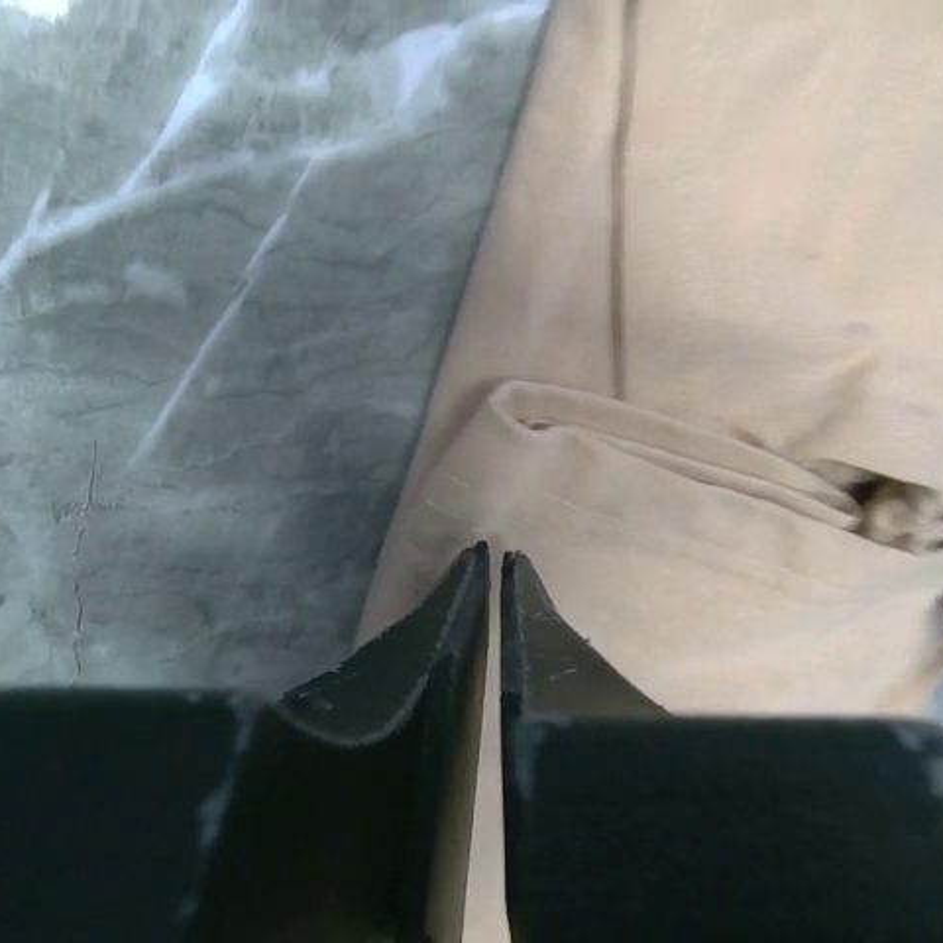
Input: What's the distance from the claw tips to the tan cloth at pixel x=806, y=244, in mm?
Output: 102
